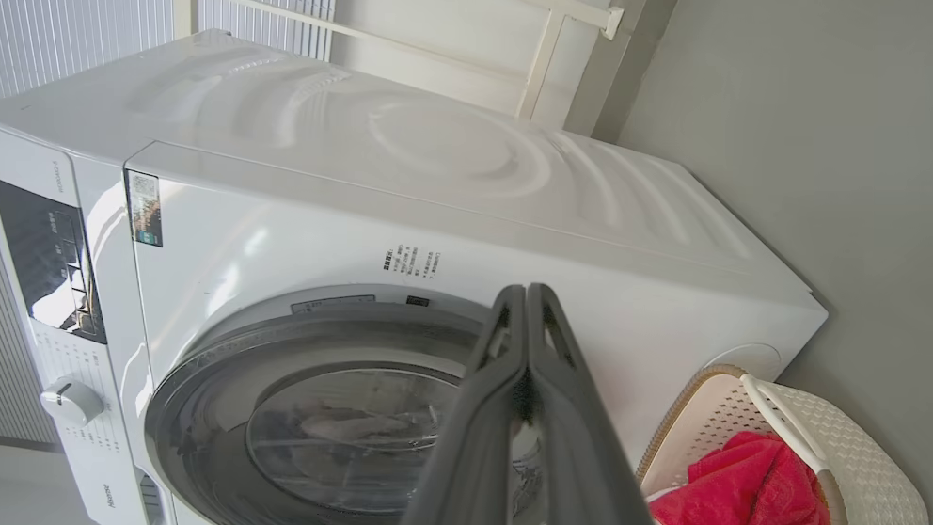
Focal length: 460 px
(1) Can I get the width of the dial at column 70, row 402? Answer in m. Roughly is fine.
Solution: 0.05 metres.
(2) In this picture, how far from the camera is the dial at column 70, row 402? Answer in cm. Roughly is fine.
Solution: 47 centimetres.
